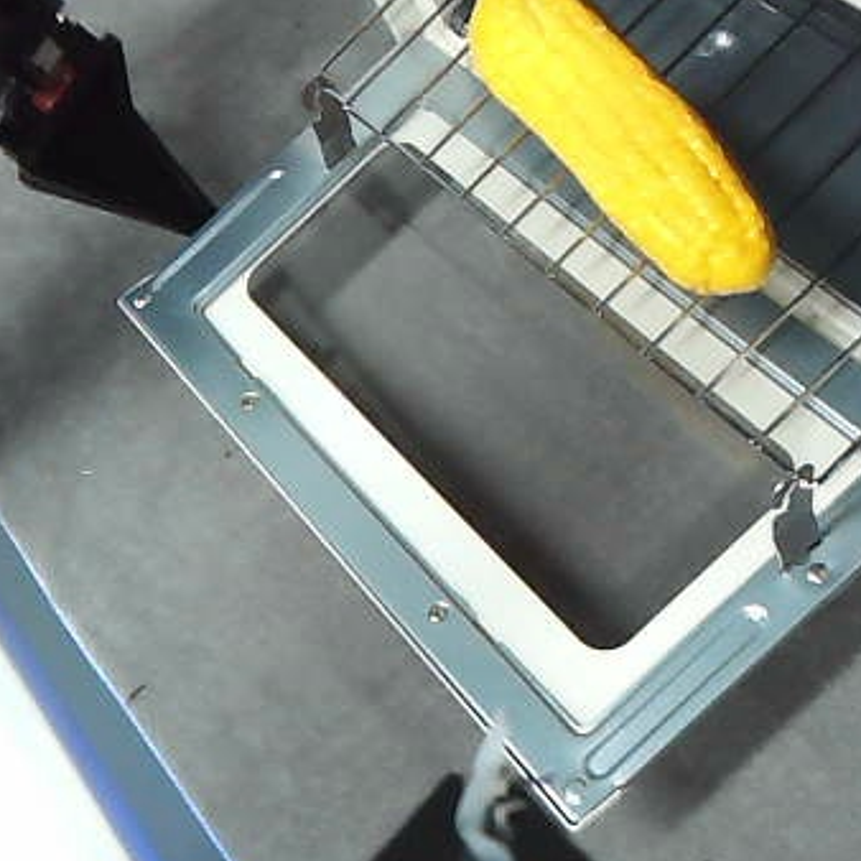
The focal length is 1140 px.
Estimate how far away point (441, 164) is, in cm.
46.4
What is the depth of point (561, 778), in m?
0.349
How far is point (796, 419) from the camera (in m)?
0.376
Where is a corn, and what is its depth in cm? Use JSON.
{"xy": [551, 59], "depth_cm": 34.8}
